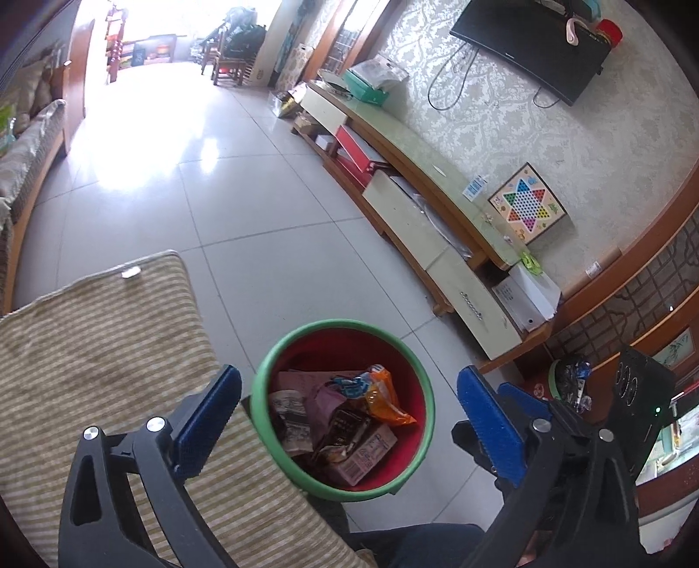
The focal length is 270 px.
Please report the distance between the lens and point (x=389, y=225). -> 46 inches
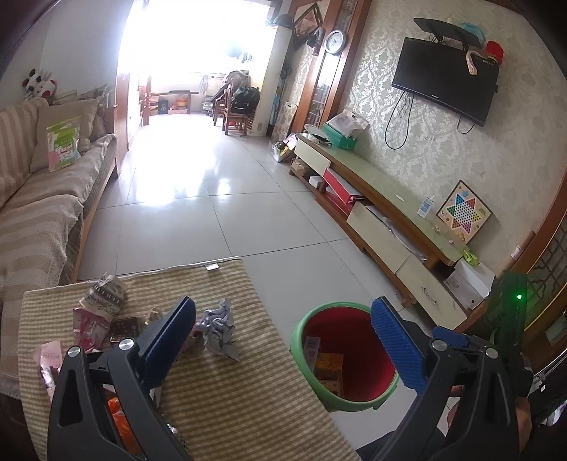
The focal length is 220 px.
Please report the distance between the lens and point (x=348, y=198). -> 52 inches
